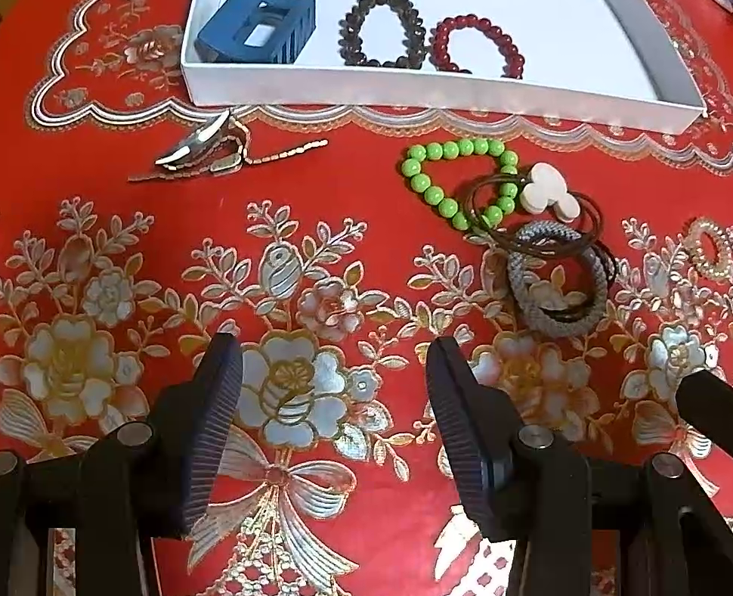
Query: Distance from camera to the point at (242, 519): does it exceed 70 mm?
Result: Yes
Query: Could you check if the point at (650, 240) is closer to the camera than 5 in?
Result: No
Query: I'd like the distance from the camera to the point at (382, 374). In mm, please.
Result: Around 197 mm.
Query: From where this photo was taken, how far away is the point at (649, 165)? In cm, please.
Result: Estimated at 25.5 cm.
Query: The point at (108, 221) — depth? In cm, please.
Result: About 20.2 cm.
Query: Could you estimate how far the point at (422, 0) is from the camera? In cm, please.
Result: I'd estimate 27.3 cm.
